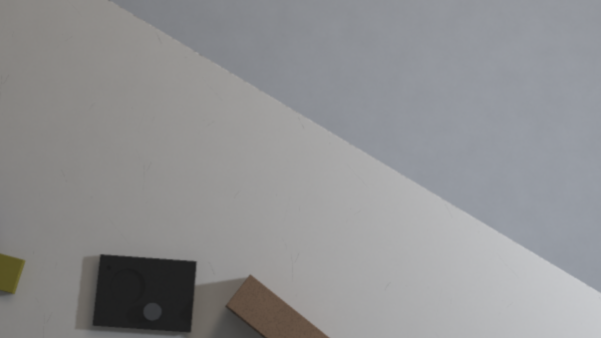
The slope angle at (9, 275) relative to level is 0°.
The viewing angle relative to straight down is 14°.
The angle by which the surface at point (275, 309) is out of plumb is 90°.
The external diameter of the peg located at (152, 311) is 0.02 metres.
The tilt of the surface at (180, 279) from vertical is 90°.
